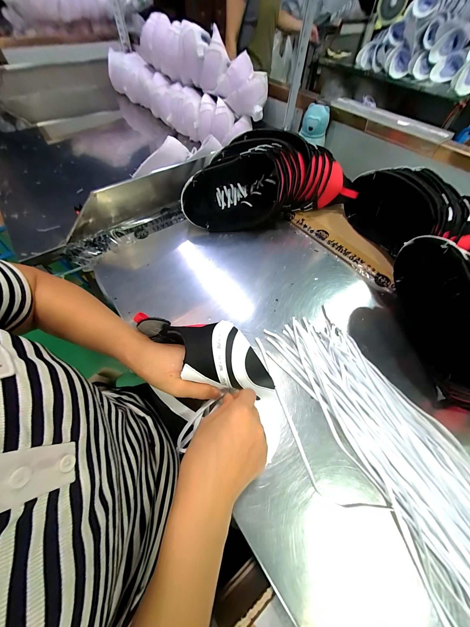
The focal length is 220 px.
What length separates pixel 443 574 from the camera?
0.835 feet

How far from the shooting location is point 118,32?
1182 mm

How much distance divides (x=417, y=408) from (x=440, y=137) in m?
0.589

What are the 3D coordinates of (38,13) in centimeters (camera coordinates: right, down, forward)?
(-93.6, -142.5, 104.8)

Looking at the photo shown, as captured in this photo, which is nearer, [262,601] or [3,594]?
[3,594]

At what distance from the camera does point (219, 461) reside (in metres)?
0.196

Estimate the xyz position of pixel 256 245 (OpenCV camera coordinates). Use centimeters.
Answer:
(5.5, -17.7, 57.3)

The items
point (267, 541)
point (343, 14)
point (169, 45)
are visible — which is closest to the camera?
point (267, 541)

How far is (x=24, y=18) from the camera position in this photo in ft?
3.502

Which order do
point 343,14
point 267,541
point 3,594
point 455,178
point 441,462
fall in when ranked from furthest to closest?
1. point 343,14
2. point 455,178
3. point 441,462
4. point 267,541
5. point 3,594

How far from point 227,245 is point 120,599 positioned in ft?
1.921

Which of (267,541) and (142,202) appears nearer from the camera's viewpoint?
(267,541)

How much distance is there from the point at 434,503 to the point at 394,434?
0.081 meters

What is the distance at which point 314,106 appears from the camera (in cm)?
58.0

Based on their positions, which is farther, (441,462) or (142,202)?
(142,202)

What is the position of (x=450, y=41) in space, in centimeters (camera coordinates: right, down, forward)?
(136.6, -172.4, 139.6)

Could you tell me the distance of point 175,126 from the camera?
86.1cm

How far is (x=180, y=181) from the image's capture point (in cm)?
62.3

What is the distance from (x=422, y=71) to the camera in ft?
4.777

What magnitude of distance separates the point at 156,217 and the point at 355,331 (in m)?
0.566

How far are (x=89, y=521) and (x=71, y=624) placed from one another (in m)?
0.045

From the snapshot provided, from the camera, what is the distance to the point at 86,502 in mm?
166

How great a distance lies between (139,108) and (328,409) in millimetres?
1586
